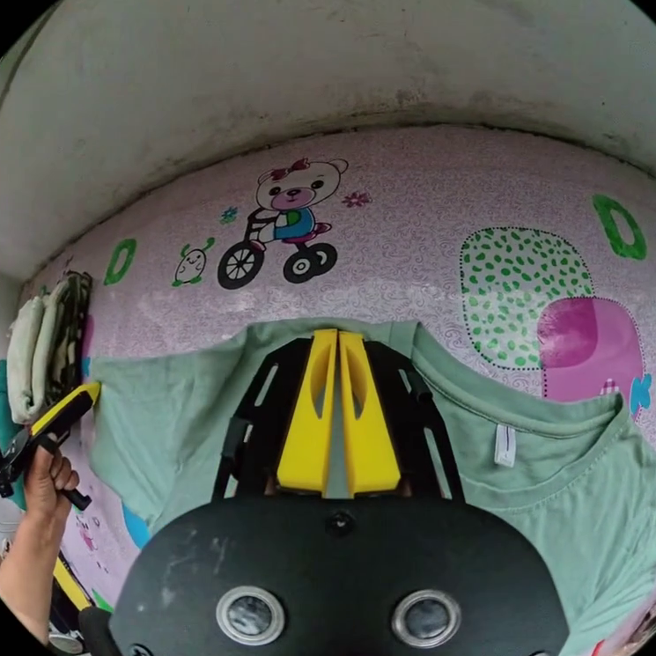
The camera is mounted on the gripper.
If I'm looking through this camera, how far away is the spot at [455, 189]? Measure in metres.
0.220

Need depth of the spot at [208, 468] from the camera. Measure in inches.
8.1

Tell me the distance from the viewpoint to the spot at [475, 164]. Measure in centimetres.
22.2

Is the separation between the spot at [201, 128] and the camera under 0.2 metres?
no

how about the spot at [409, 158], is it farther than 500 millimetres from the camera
no

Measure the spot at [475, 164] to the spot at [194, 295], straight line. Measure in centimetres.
37.0

